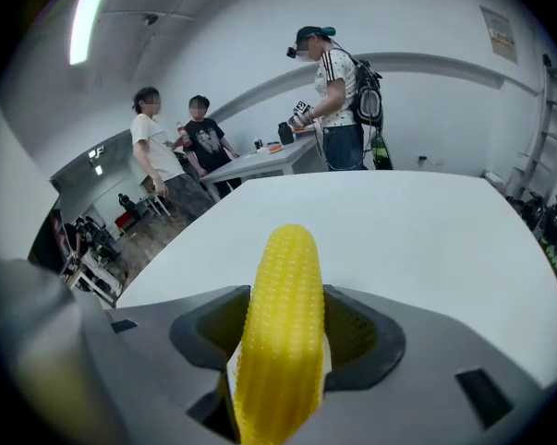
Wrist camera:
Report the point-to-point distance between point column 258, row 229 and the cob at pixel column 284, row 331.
22.5 centimetres.

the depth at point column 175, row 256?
30.4 centimetres.

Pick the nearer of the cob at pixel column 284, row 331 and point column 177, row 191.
The cob at pixel column 284, row 331.

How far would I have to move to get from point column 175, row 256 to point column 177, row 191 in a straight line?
95.3 centimetres.

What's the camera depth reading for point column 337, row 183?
33.4 centimetres.

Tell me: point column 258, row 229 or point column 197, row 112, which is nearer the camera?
Point column 258, row 229.

